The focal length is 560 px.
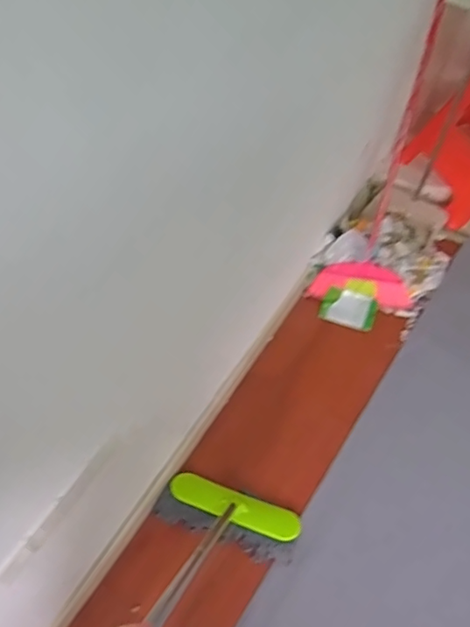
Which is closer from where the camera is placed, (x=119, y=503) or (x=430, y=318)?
(x=119, y=503)

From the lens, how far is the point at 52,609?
3.918 feet

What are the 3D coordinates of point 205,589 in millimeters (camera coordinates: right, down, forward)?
(-77, 729, 1380)

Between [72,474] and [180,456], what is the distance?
637 millimetres

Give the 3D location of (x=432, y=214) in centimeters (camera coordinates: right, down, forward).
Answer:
(67.0, -32.1, 204.1)

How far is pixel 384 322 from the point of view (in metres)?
1.866

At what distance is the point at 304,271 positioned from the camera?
6.087 ft

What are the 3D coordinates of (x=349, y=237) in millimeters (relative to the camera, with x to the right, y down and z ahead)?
(360, -226, 1869)

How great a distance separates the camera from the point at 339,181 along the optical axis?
5.581 ft

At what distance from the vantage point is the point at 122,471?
1221 millimetres

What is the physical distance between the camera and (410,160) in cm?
210.4

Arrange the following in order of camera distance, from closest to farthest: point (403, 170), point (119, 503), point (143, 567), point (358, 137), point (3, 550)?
1. point (3, 550)
2. point (119, 503)
3. point (143, 567)
4. point (358, 137)
5. point (403, 170)

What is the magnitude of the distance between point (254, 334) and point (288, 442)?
347 millimetres

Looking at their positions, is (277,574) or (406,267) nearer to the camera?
(277,574)

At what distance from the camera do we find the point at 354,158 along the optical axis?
171.1 cm

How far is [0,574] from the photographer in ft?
2.897

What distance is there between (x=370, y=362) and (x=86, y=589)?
42.10 inches

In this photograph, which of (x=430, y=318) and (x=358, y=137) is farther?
(x=430, y=318)

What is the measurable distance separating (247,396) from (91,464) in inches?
31.47

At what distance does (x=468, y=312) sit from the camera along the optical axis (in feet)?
6.231

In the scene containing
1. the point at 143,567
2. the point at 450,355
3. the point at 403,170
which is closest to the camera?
the point at 143,567

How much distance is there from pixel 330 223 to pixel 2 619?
4.695 ft

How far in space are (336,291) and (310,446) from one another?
52.6 cm
